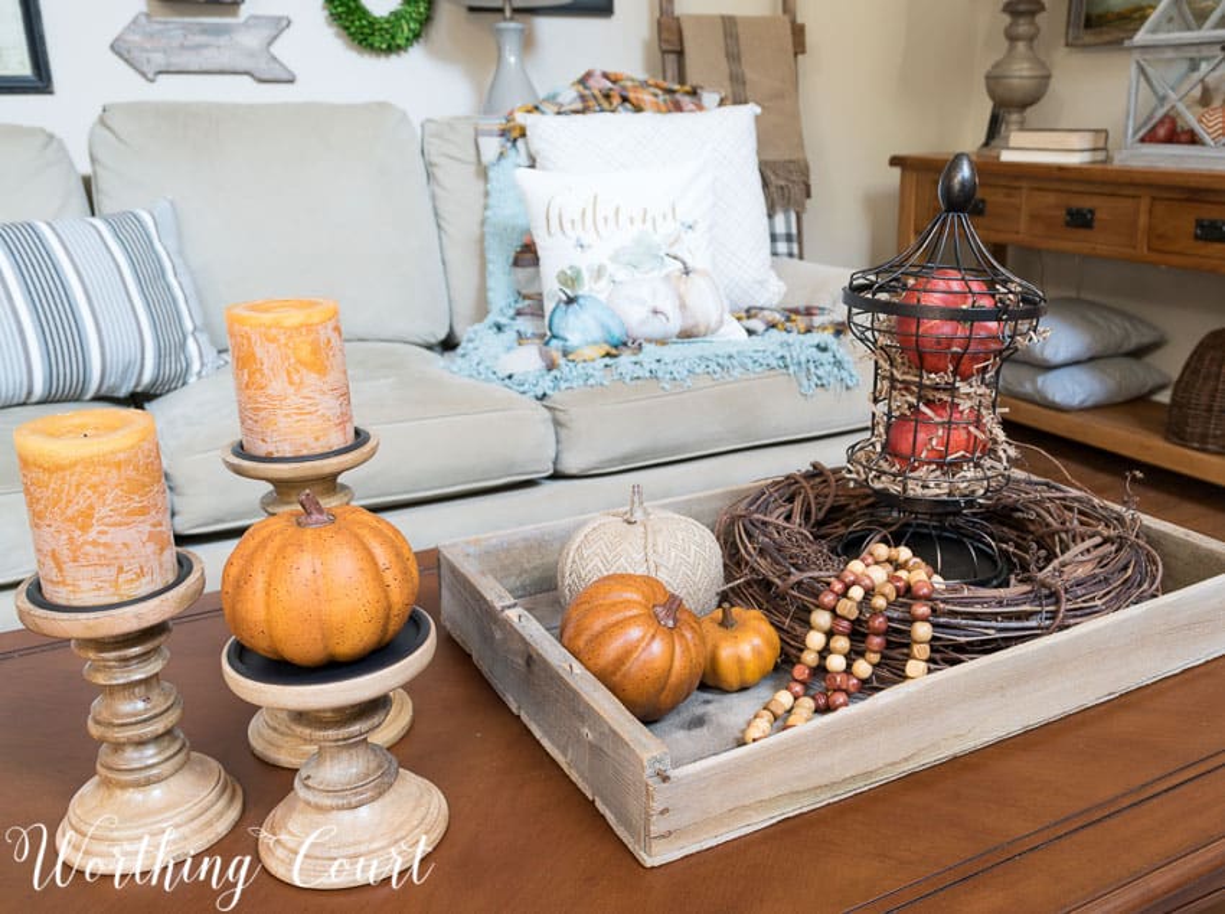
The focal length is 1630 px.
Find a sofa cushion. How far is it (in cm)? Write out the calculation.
Position in the image: (386, 405)
Opposite edges: (162, 454), (548, 420)
Span in the image = √((548 - 162)² + (454 - 420)²) = 387 px
True span ≈ 59.8 cm
Depth = focal length · true span / span in the image = 1630 · 59.8 / 387 = 251.9 cm
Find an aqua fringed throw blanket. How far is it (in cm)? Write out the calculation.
Position in the image: (647, 359)
Opposite edges: (486, 203), (852, 385)
Span in the image = √((852 - 486)² + (385 - 203)²) = 409 px
True span ≈ 70.3 cm
Depth = focal length · true span / span in the image = 1630 · 70.3 / 409 = 280.2 cm
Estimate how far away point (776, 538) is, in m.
1.847
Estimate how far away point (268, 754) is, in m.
1.663
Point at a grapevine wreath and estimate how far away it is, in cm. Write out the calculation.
Position in the image: (966, 619)
Opposite edges: (724, 554), (1160, 571)
Span in the image = √((1160 - 724)² + (571 - 554)²) = 436 px
True span ≈ 49.2 cm
Depth = focal length · true span / span in the image = 1630 · 49.2 / 436 = 183.9 cm
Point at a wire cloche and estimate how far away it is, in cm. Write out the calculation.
Position in the image: (938, 358)
Opposite edges: (924, 511), (959, 153)
Span in the image = √((959 - 924)² + (511 - 153)²) = 360 px
True span ≈ 39.3 cm
Depth = focal length · true span / span in the image = 1630 · 39.3 / 360 = 177.9 cm
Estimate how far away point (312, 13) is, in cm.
324.1
